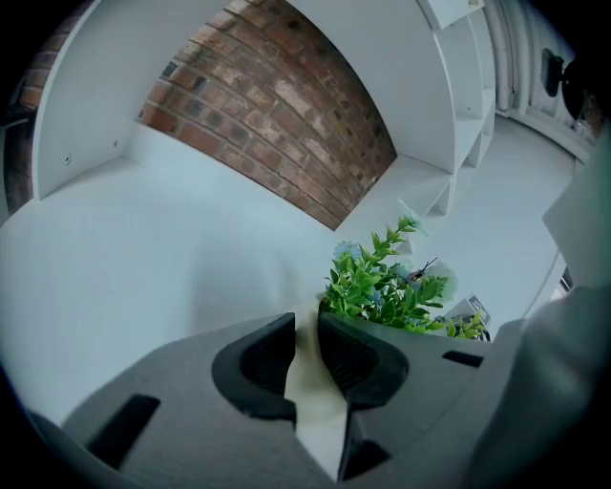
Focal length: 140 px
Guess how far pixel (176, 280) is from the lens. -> Approximately 12.4 cm.
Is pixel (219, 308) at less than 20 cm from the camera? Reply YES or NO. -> YES
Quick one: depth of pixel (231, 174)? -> 30.9 cm.
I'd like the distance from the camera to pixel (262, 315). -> About 17.2 cm.
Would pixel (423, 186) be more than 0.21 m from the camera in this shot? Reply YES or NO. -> YES
